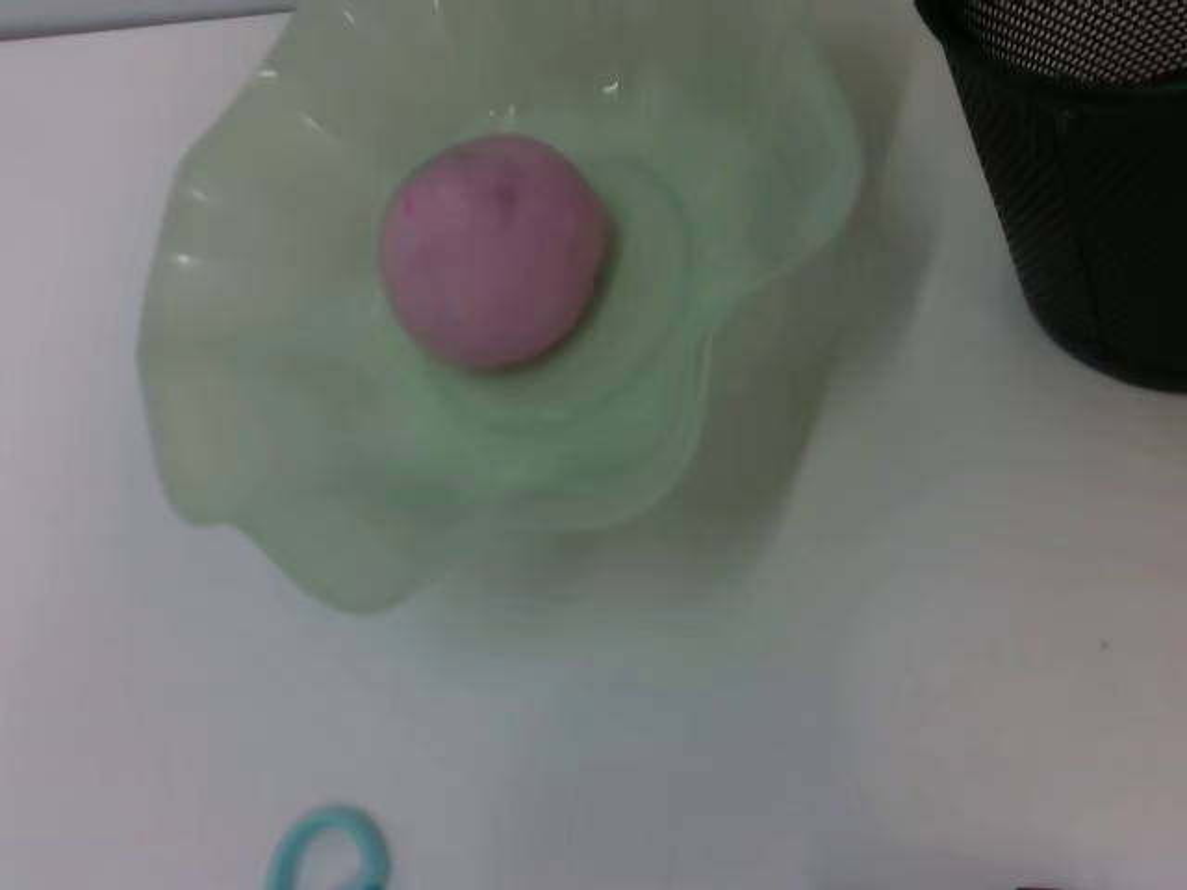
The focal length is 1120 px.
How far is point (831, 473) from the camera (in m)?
0.274
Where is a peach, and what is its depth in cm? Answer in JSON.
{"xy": [494, 249], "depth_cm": 29.0}
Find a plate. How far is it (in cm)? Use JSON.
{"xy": [279, 427], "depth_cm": 31.9}
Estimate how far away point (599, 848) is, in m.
0.264
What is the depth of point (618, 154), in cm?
33.8
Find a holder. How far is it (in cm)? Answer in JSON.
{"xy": [1085, 186], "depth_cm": 18.0}
